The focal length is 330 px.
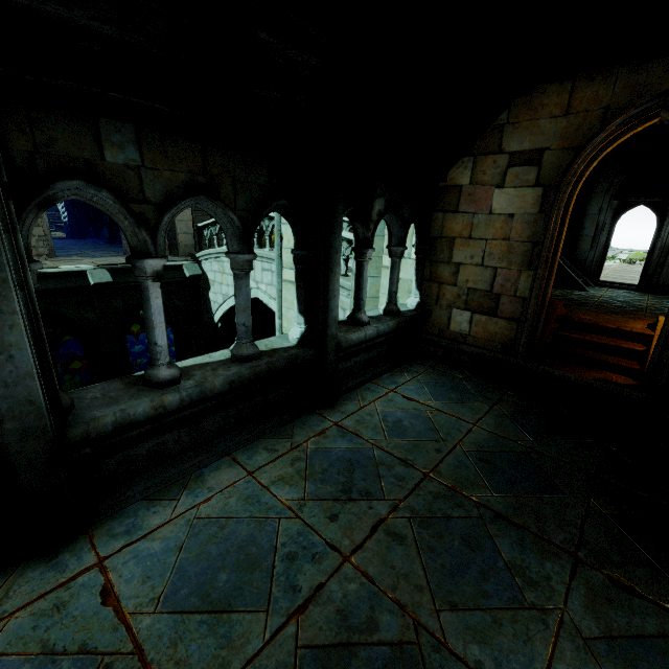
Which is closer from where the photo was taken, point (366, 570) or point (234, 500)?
point (366, 570)

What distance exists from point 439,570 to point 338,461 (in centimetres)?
147

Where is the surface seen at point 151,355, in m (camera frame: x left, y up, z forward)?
(1.80, -0.21, 3.28)

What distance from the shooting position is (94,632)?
2.18 m

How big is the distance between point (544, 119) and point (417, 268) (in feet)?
9.72

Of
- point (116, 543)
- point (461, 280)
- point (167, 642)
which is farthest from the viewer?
point (461, 280)

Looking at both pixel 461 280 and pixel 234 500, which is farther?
pixel 461 280

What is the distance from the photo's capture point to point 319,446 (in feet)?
13.3

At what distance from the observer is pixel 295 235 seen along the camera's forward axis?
425 cm

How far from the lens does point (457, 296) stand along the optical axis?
6.62 m

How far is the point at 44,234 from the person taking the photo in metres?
12.3

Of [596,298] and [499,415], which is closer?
[499,415]

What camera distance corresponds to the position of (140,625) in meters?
2.22

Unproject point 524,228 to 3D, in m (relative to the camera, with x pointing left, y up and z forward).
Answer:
(-3.18, 1.78, 5.61)

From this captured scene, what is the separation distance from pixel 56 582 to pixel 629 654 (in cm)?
399

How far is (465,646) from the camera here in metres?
2.19

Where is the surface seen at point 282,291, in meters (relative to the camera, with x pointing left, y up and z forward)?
(0.75, 0.63, 4.87)

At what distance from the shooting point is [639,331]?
5711 millimetres

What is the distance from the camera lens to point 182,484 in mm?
3404

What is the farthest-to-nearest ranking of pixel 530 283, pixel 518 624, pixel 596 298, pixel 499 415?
pixel 596 298 > pixel 530 283 > pixel 499 415 > pixel 518 624

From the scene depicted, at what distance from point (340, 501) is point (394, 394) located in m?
2.38

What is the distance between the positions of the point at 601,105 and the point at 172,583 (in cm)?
739

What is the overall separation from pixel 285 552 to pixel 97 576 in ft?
4.59
